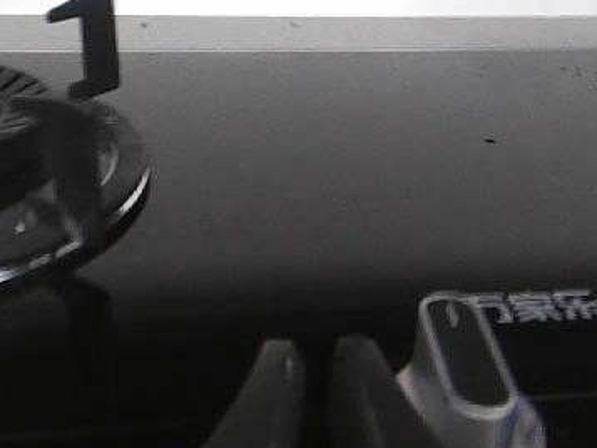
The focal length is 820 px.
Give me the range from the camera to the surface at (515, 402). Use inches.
7.1
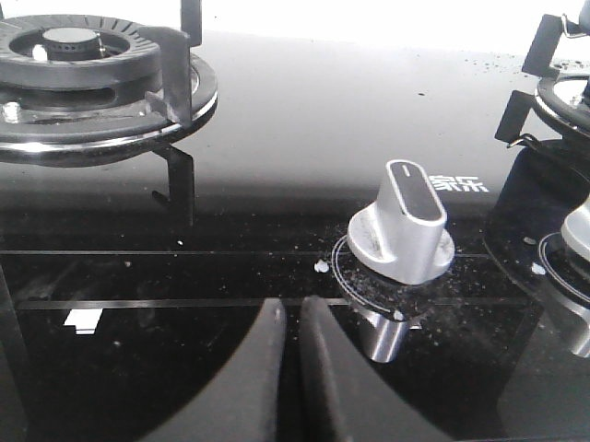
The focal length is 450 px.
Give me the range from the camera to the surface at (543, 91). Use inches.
14.9
